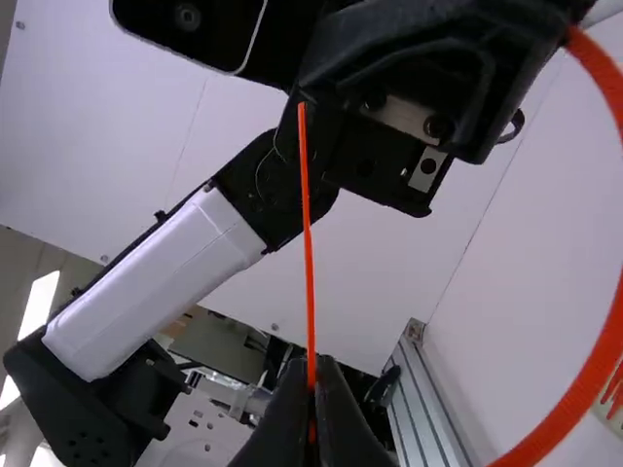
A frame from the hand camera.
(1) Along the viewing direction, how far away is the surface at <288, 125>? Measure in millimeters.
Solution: 129 millimeters
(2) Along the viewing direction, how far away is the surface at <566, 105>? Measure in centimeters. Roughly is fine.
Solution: 62 centimeters
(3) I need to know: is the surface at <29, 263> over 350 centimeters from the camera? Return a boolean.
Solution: false
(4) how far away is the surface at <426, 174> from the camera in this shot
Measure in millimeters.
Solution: 143 millimeters
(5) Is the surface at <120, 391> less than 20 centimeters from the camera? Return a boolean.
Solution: false
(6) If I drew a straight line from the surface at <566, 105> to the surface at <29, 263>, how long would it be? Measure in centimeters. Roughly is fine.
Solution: 294 centimeters
